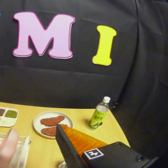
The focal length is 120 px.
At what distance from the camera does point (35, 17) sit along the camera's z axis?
0.48m

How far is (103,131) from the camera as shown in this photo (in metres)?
0.60

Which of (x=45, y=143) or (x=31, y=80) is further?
(x=31, y=80)

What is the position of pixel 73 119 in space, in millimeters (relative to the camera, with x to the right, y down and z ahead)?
(-49, 225, 636)

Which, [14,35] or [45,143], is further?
[14,35]

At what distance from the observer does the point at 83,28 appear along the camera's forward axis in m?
0.62

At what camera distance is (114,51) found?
31.37 inches

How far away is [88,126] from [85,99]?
30.0cm

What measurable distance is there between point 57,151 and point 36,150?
0.287 ft

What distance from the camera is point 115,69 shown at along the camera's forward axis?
2.836ft

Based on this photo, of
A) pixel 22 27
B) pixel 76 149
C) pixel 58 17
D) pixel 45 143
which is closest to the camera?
pixel 76 149

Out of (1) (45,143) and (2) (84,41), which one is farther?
(2) (84,41)

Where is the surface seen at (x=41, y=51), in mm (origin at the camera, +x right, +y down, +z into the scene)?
(-222, -204, 580)

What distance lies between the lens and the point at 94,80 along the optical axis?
816mm

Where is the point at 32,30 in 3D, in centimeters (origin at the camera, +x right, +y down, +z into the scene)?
(-24.4, -32.8, 50.7)

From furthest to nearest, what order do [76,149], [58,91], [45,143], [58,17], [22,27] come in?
1. [58,91]
2. [58,17]
3. [22,27]
4. [45,143]
5. [76,149]

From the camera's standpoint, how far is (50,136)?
450mm

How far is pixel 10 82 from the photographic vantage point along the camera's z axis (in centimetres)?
58.1

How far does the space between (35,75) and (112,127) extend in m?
0.59

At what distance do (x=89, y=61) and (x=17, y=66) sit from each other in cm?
44.0

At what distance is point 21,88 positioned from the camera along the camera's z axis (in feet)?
2.06

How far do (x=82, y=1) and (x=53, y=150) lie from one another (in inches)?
35.35

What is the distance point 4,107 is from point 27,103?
17.8 centimetres
